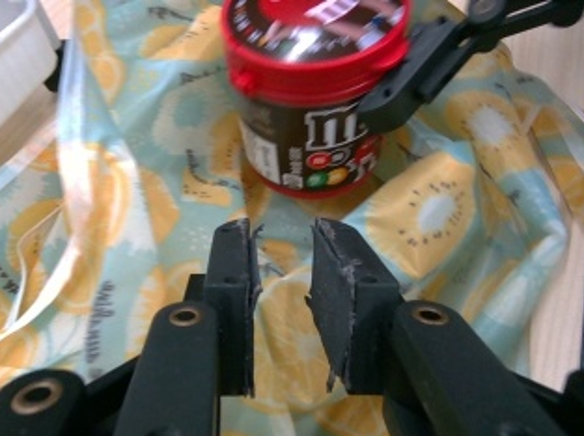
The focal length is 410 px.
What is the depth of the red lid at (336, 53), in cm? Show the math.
Physical size ≈ 6.0 cm
Opposite edges: (226, 53), (405, 53)
Size in the image = 405 - 226 = 179 px
Distance from the camera = focal length * physical size / size in the image = 410 * 6.0 / 179 = 13.7 cm
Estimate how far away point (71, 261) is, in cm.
12.6
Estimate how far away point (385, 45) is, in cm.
12.9
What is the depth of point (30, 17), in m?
0.222
